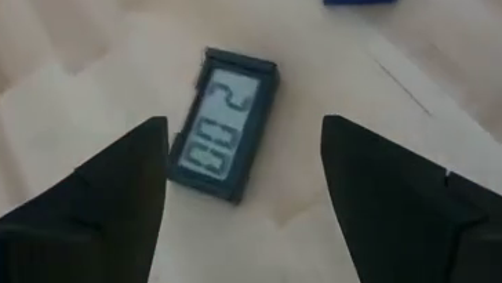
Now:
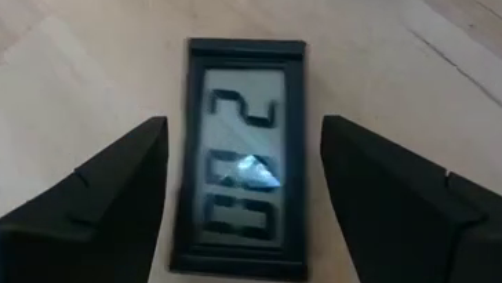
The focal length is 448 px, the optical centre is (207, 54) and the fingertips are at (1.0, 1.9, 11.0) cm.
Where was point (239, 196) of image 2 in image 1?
[211, 147]
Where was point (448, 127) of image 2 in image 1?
[382, 121]
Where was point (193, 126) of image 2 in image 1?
[198, 100]
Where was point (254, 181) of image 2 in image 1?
[222, 140]
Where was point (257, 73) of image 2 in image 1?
[243, 77]
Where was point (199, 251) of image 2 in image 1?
[180, 172]
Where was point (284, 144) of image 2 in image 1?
[245, 123]
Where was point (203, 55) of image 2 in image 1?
[214, 60]
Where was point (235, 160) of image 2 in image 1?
[214, 126]
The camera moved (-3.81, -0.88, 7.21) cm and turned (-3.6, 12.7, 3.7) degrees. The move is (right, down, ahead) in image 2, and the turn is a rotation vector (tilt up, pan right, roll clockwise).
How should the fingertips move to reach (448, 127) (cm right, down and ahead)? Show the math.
Same point in image 1: (382, 121)
Lens distortion: small
With the camera's turn undone = (382, 121) rotated by (3.6, -12.7, -3.7) degrees = (277, 82)
Parallax in x = 277 - 448 = -171 px
Pixels from centre = 277 - 207 = 70 px
Depth = (focal length * move right - pixels from centre * move ahead) / parallax = (448 * (-3.81) - 70 * 7.21) / (-171) = (-1706.88 - 504.7) / (-171) = -2211.58 / (-171) = 12.9 cm
Right of the camera = (x - centre x) * depth / focal length = (448 - 207) * 12.9 / 448 = 6.9 cm
Down from the camera = (y - centre y) * depth / focal length = (127 - 54) * 12.9 / 448 = 2.1 cm
Offset = (right, down, depth) - fingertips = (6.9, 2.1, 12.9) - (1.0, 1.9, 11.0) = (5.9, 0.2, 1.9) cm
Would the fingertips close on that exact spot? no
